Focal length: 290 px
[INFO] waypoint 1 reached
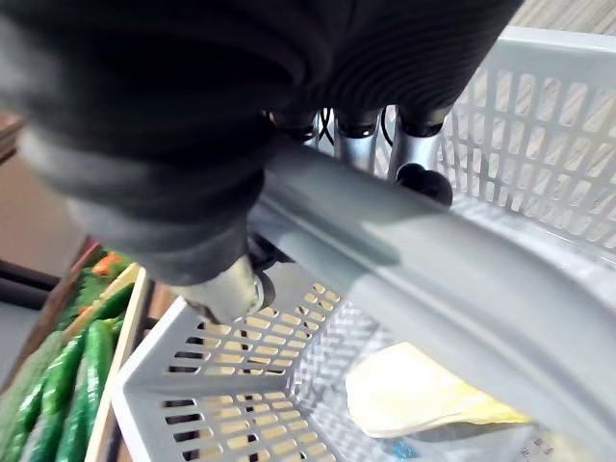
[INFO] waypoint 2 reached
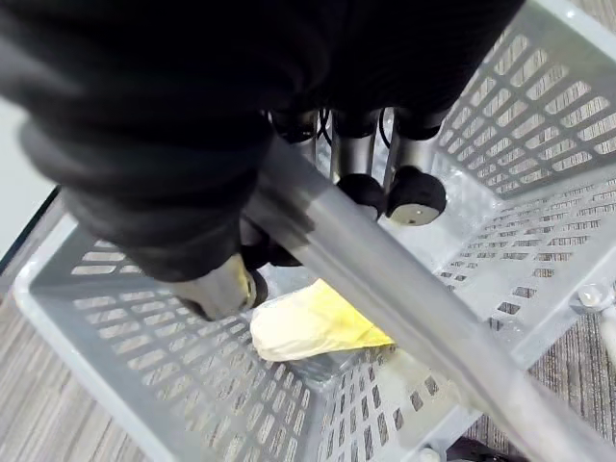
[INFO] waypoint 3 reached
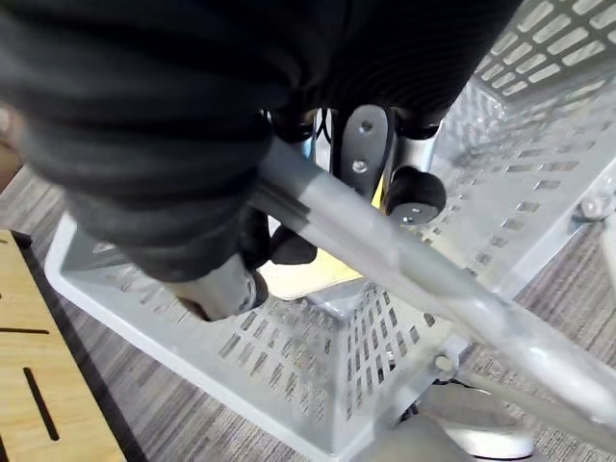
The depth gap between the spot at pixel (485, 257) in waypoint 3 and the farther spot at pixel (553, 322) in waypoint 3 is 14 inches.
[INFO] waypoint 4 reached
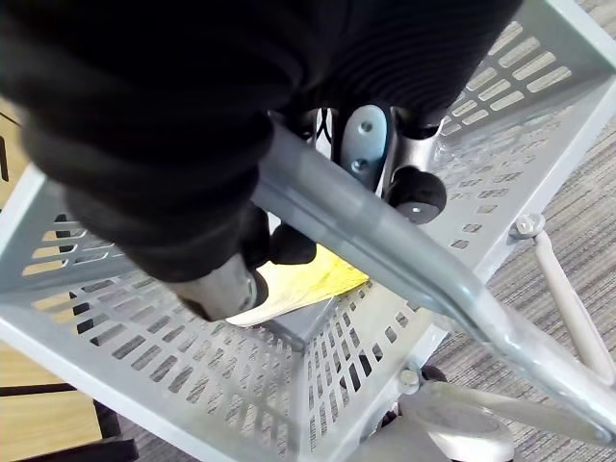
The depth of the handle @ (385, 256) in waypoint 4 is 3 inches.
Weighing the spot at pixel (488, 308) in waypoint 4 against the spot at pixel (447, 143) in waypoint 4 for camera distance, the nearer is the spot at pixel (488, 308) in waypoint 4.
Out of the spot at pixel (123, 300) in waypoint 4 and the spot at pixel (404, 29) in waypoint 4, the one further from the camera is the spot at pixel (123, 300) in waypoint 4.
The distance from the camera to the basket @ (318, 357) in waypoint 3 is 13 inches.
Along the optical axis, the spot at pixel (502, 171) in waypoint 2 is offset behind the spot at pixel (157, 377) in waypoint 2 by 4 inches.
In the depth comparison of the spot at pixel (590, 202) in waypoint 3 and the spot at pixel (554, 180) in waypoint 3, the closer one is the spot at pixel (590, 202) in waypoint 3.
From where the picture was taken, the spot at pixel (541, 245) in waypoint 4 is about 6 inches away.
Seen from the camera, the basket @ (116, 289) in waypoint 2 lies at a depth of 10 inches.
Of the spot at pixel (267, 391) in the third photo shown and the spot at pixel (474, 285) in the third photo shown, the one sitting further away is the spot at pixel (267, 391) in the third photo shown.
